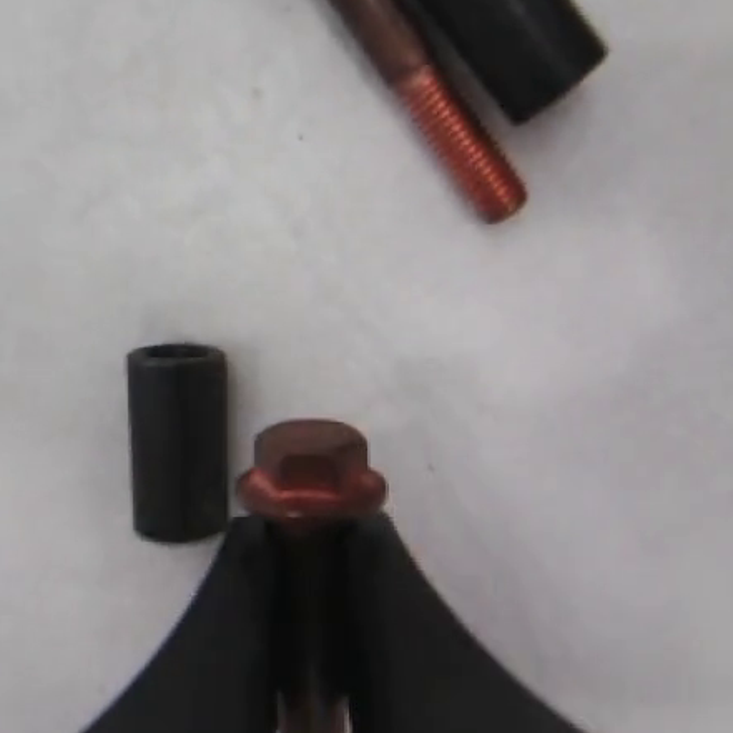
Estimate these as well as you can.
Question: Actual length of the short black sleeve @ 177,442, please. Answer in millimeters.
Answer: 34 millimeters

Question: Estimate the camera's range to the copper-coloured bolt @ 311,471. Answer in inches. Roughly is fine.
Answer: 4 inches

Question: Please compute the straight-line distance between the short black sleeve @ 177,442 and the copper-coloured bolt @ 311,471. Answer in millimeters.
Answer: 47 millimeters

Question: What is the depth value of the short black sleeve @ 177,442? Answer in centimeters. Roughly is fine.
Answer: 14 centimeters

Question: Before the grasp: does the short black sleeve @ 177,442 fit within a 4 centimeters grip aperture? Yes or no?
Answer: yes

